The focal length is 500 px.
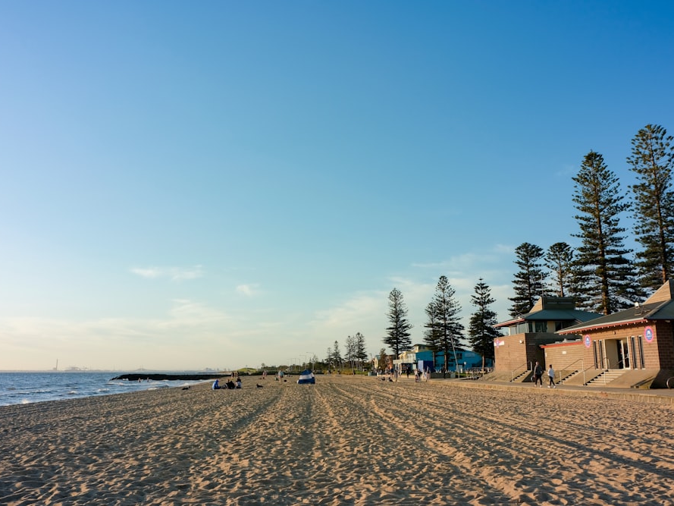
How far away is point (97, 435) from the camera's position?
12060 mm

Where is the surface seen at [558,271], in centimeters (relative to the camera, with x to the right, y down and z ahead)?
(2451, 211, 5543)

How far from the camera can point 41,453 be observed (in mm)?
9652

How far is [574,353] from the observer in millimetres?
29501

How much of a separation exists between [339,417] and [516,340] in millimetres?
25247

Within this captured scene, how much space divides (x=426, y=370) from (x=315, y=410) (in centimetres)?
3227

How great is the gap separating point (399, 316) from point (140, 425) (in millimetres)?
64742

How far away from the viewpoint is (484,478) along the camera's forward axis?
22.0ft

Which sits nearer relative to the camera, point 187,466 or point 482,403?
point 187,466

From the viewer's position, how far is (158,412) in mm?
18156

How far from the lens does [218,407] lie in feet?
64.9

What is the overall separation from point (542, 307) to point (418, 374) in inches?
479

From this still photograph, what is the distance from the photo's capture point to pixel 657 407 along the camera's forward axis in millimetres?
14536

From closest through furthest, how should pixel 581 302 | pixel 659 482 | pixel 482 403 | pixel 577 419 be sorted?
pixel 659 482
pixel 577 419
pixel 482 403
pixel 581 302

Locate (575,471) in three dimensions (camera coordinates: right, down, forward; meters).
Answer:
(3.28, 3.00, 6.87)

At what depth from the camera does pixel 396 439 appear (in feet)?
32.9

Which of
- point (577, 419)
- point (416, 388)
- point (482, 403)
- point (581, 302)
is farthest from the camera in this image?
point (581, 302)

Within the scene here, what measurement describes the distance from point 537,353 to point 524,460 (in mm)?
29094

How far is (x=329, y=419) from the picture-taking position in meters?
14.1

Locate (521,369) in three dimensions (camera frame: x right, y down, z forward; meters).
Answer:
(12.69, 7.99, 34.50)

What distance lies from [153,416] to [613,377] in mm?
20788

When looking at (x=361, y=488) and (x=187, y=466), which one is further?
(x=187, y=466)

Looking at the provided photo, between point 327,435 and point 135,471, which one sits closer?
point 135,471
